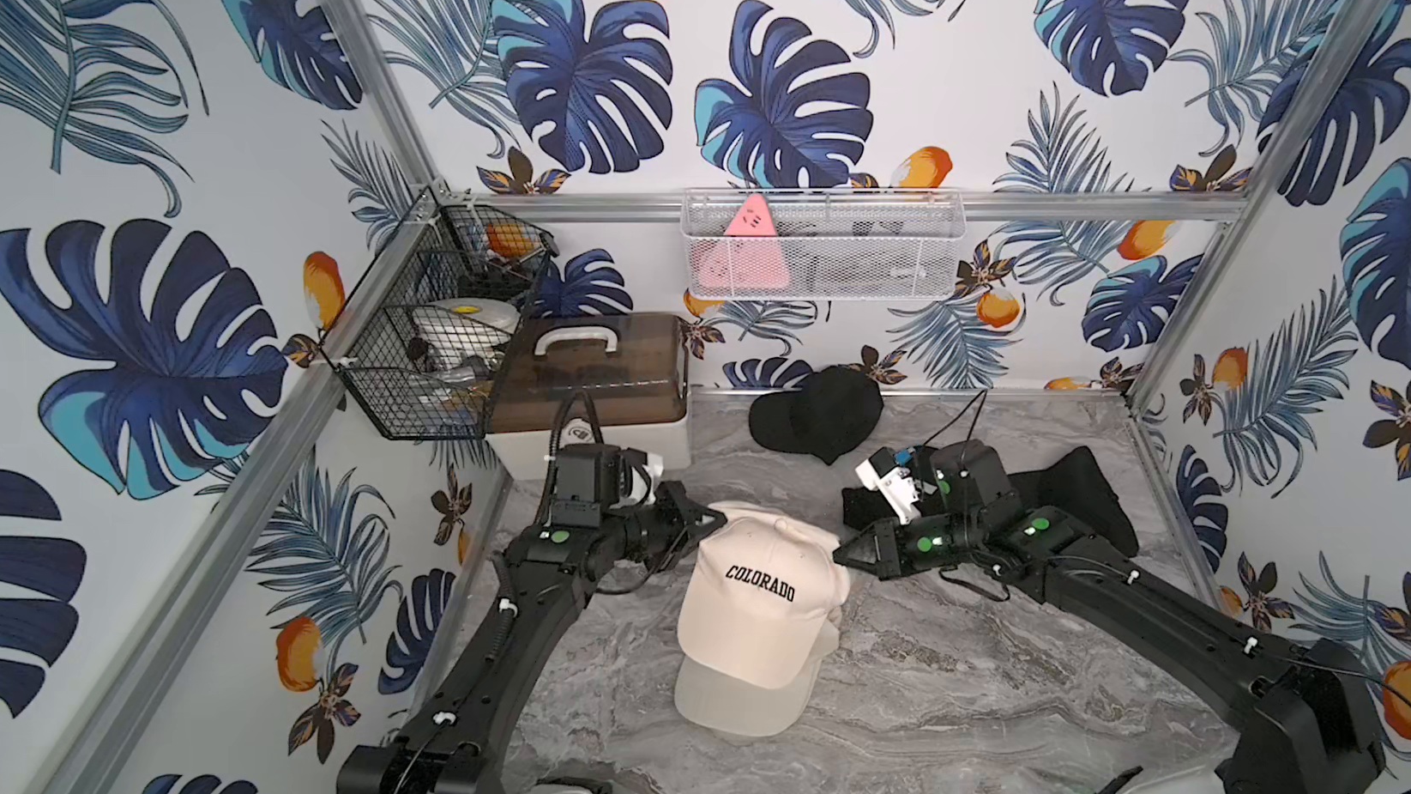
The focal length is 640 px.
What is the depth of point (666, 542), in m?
0.718
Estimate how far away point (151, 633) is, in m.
0.516
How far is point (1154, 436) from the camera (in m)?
1.230
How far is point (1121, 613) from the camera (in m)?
0.522
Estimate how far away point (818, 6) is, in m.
0.760
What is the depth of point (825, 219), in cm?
94.5
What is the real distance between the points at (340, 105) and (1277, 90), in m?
1.188
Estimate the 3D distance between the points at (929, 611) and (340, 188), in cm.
95.3
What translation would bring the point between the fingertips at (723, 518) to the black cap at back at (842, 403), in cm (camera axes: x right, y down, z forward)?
17.6, -18.3, 38.3
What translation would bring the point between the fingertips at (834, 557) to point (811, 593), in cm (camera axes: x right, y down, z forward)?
-2.8, 4.0, -1.5
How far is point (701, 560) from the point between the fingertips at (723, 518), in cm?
6.2
